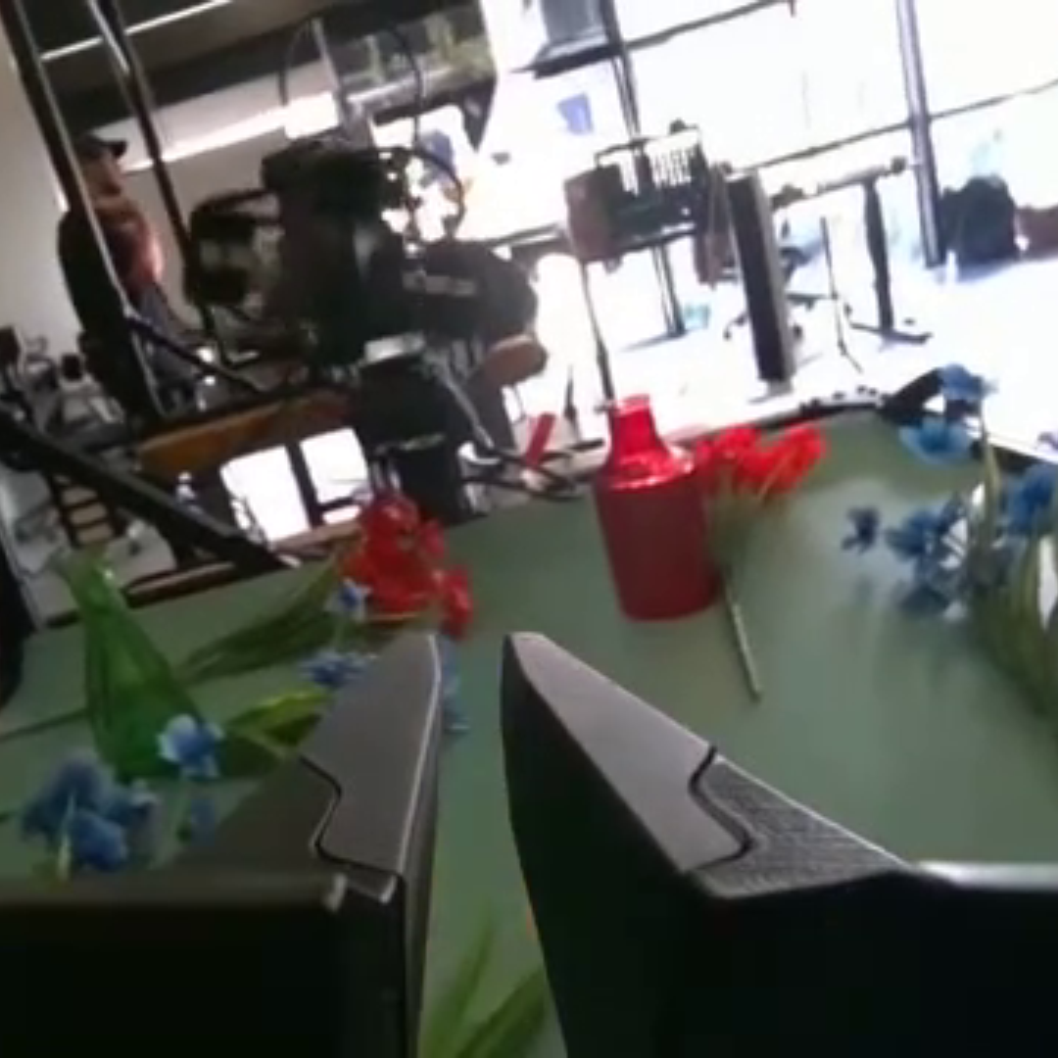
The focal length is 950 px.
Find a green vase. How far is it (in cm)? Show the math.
Pixel: (139, 695)
Opposite edges: (84, 683), (158, 646)
Apparent span = √((158 - 84)² + (683 - 646)²) = 83 px
Real span ≈ 4.6 cm
Depth = focal length · real span / apparent span = 950 · 4.6 / 83 = 52.7 cm
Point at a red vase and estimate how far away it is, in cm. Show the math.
Pixel: (648, 498)
Opposite edges: (625, 400), (674, 614)
Apparent span = √((674 - 625)² + (614 - 400)²) = 220 px
Real span ≈ 12.8 cm
Depth = focal length · real span / apparent span = 950 · 12.8 / 220 = 55.3 cm
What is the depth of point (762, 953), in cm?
4.8
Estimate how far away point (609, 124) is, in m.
4.175
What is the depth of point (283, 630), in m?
0.671
